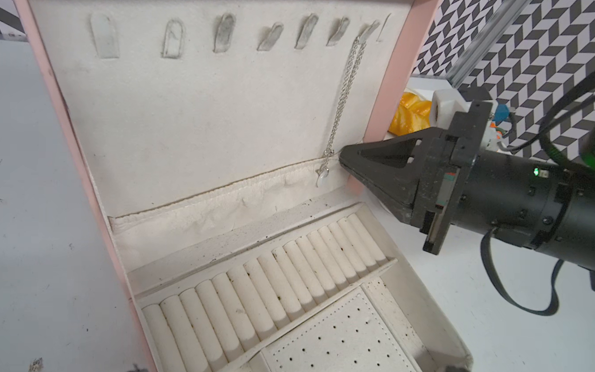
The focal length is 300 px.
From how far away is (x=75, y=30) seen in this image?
0.116m

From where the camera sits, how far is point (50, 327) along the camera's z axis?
221 millimetres

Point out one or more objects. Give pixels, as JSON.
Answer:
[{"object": "fine silvery jewelry chain", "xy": [345, 88]}]

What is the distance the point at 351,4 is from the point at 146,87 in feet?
0.422

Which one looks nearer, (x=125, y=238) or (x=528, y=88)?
(x=125, y=238)

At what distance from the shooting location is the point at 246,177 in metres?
0.236

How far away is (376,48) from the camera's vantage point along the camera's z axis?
0.235m

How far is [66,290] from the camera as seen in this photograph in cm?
23.9

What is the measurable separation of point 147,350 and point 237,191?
132 mm

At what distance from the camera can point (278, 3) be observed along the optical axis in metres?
0.162

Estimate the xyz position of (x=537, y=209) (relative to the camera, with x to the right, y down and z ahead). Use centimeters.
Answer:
(15.9, 1.5, 21.1)

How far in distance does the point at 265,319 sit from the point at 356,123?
17.9cm

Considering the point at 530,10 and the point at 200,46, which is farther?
the point at 530,10

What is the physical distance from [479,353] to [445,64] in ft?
1.986

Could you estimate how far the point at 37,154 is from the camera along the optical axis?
0.978ft

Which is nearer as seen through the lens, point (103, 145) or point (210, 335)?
point (103, 145)

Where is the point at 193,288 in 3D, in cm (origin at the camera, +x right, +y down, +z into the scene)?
(-8.3, 7.8, 22.7)

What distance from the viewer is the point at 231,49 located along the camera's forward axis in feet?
0.528
